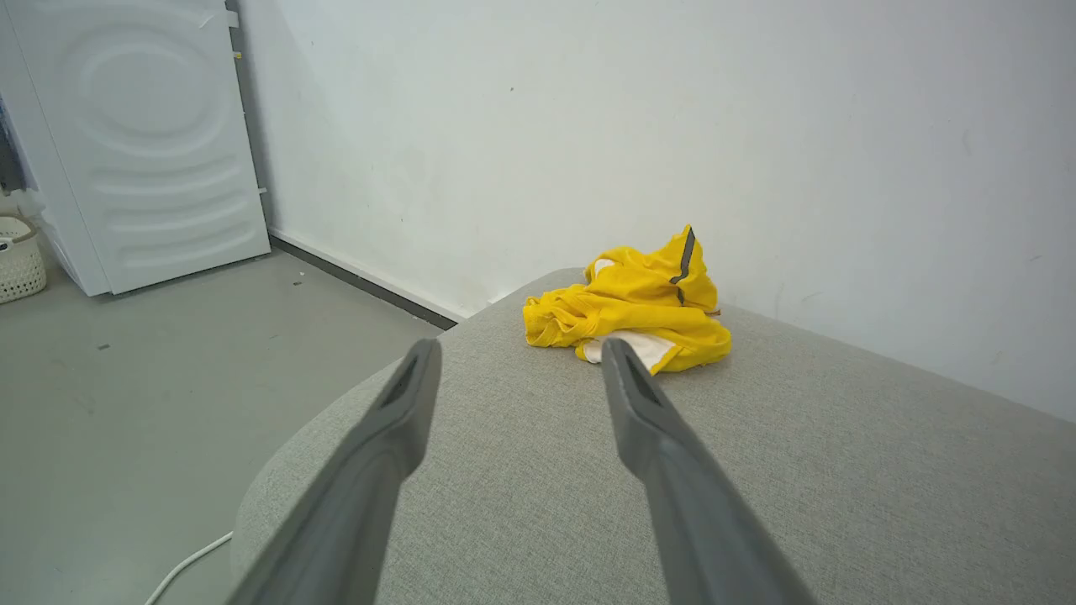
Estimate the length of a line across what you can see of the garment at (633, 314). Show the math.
Physical span: about 17.1 cm
Opposite edges: (533, 345), (716, 289)
Span in pixels = sqrt((716 - 533)^2 + (345 - 289)^2) = 191 px
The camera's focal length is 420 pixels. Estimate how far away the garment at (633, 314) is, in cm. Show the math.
Distance = focal length * physical span / span in pixels = 420 * 17.1 / 191 = 37.6 cm
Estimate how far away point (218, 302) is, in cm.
114.7
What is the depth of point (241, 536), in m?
0.267
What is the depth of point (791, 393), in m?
0.345
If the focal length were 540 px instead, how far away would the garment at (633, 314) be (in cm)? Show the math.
Distance = focal length * physical span / span in pixels = 540 * 17.1 / 191 = 48.3 cm
